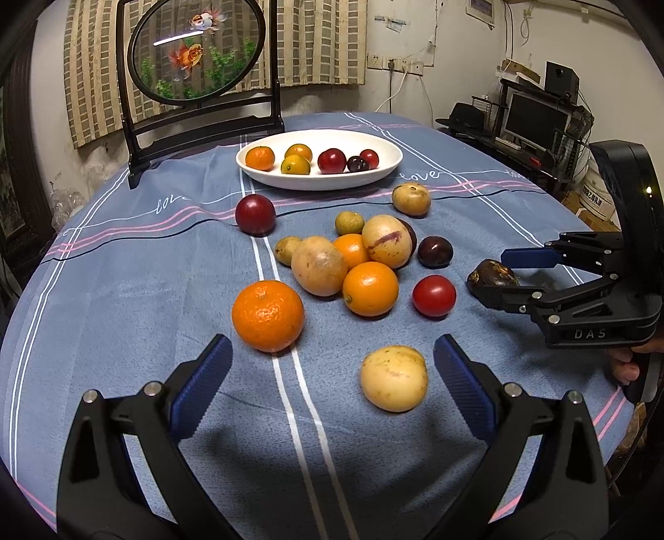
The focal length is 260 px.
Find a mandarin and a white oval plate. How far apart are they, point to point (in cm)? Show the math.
Mandarin: pixel (267, 315), depth: about 13.7 cm
White oval plate: pixel (390, 168), depth: about 30.5 cm
Gap across the image: about 18.7 cm
Depth gap = 30.5 - 13.7 = 16.8 cm
Total distance = sqrt(gap across the image^2 + depth gap^2) = sqrt(18.7^2 + 16.8^2) = 25.1 cm
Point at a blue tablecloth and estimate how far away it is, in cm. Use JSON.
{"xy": [124, 290], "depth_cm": 18.0}
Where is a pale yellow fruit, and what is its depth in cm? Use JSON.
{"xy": [393, 378], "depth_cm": 11.1}
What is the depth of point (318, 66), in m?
0.82
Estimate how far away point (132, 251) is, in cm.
22.1
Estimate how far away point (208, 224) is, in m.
0.25
